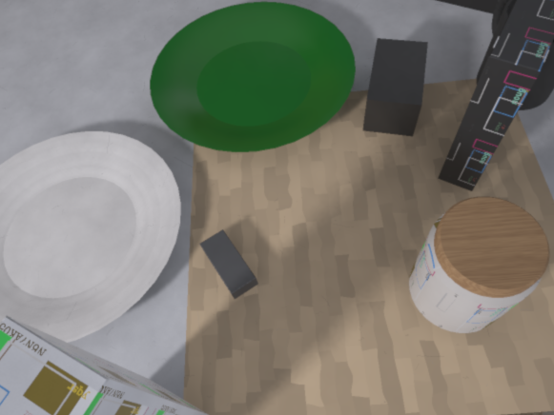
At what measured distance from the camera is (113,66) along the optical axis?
0.614m

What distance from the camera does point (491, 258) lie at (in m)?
0.317

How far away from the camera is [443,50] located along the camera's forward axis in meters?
0.573

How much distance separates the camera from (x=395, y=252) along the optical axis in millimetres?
442

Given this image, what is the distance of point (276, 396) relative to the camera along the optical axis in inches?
15.17

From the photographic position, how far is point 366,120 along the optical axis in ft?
1.654

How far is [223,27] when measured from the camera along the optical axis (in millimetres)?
611

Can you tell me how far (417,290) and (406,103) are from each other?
0.657 ft

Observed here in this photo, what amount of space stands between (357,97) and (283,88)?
0.301ft

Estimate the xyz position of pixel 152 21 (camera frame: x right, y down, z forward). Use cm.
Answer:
(-18.1, -27.2, 65.4)

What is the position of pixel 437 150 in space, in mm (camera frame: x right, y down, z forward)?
(180, -64, 498)

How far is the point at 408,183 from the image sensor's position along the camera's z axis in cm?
48.0

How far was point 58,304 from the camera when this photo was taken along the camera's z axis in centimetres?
44.0

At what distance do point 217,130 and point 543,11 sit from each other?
0.337 meters

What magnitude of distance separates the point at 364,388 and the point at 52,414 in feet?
0.869

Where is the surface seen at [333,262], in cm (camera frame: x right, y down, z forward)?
(5.7, 5.5, 44.3)
